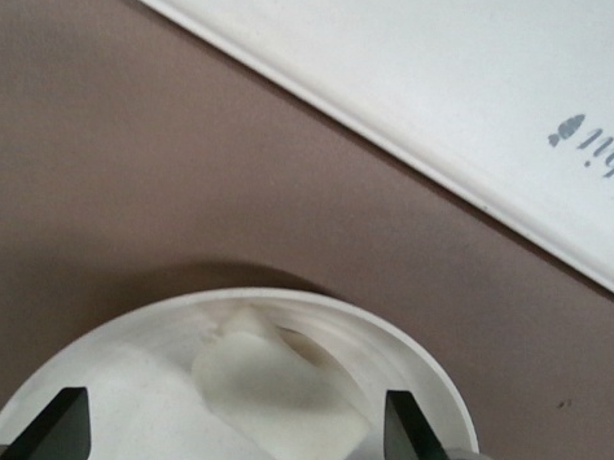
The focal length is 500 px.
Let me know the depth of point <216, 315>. Around 18.1 centimeters
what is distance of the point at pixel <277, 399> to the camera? Around 17.4 centimeters
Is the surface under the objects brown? Yes, the surface is brown.
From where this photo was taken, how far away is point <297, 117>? Around 18.1 centimeters
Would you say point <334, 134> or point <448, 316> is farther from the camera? Point <448, 316>
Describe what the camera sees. A round white dish holding a pale, soft-looking item sits on a brown surface, between two dark gripper fingers at the bottom of the view. A flat white object with a raised edge, grey lettering and a small fish-like mark fills the upper right corner.
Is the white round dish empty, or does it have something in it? It has a pale, off-white item in it.
